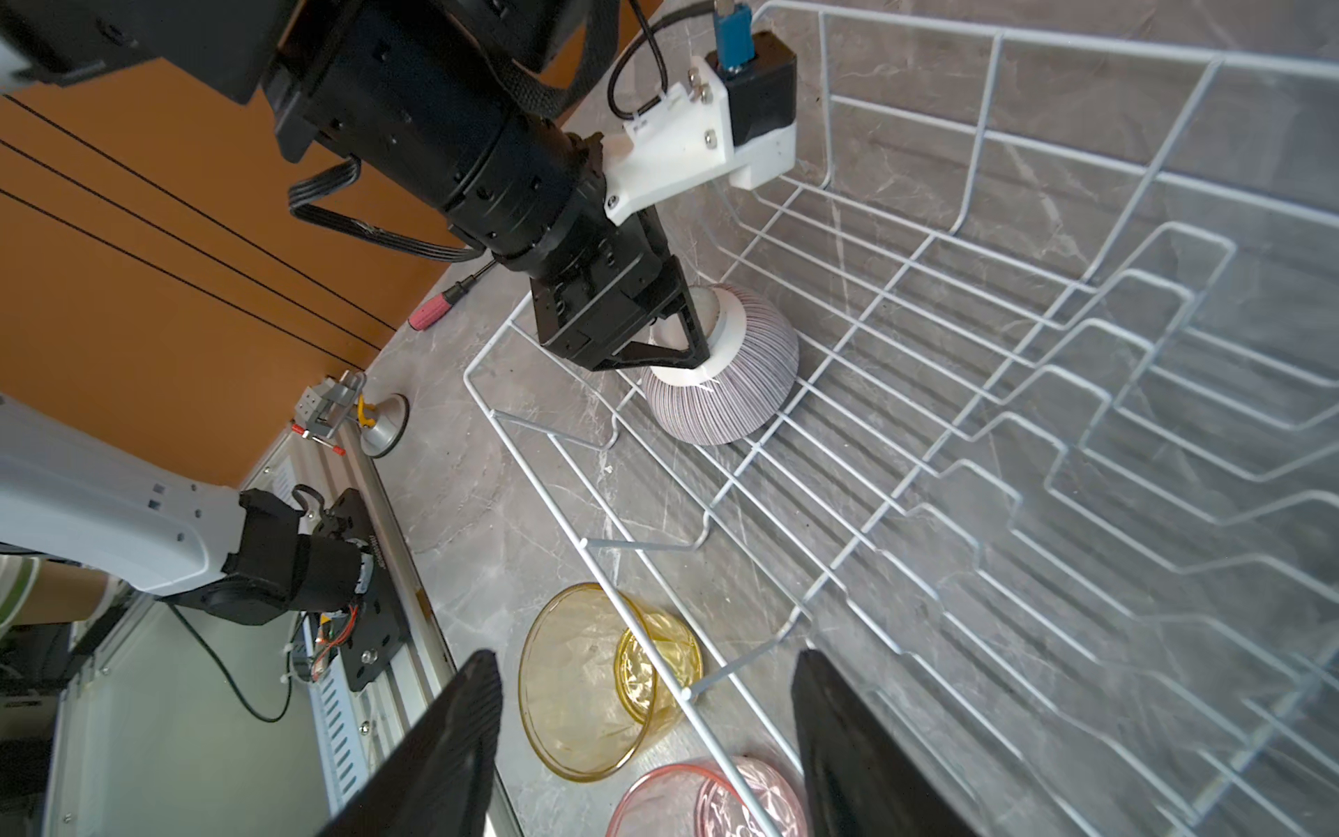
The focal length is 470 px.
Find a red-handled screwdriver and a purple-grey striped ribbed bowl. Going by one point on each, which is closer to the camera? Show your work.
Red-handled screwdriver: pixel (434, 309), depth ≈ 56.9 cm
Purple-grey striped ribbed bowl: pixel (718, 411), depth ≈ 29.8 cm
Comparison: 29.8 < 56.9
Closer to the camera: purple-grey striped ribbed bowl
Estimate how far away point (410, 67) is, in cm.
14.9
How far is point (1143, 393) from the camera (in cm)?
25.0
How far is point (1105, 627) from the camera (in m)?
0.224
